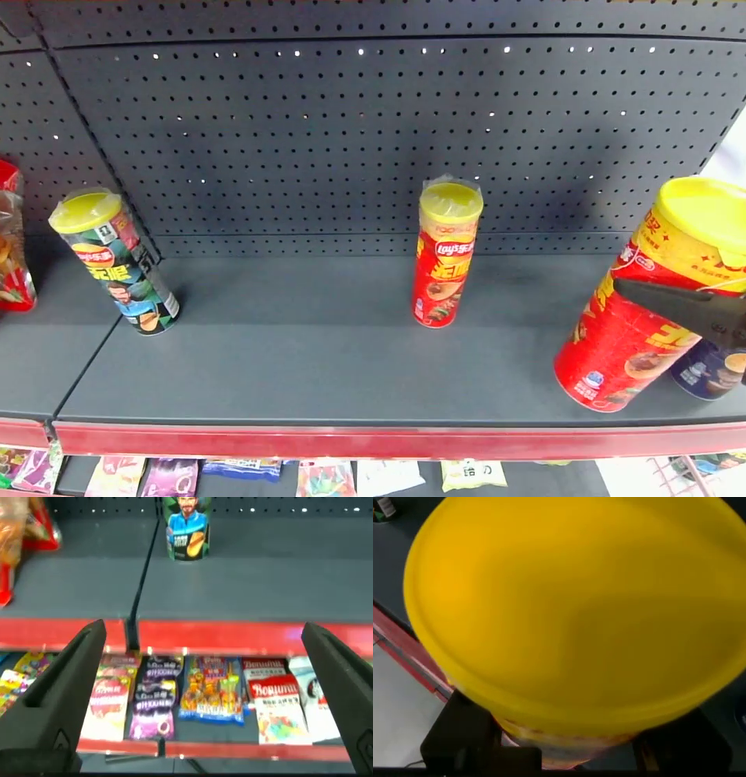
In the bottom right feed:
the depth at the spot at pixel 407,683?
121.9 cm or so.
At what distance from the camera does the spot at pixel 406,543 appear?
46.5 cm from the camera.
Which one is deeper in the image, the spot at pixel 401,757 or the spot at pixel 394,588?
The spot at pixel 401,757, by depth.
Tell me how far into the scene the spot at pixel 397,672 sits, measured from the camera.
124.2 cm.
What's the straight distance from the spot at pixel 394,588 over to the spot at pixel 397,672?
I'd say 103.4 cm.
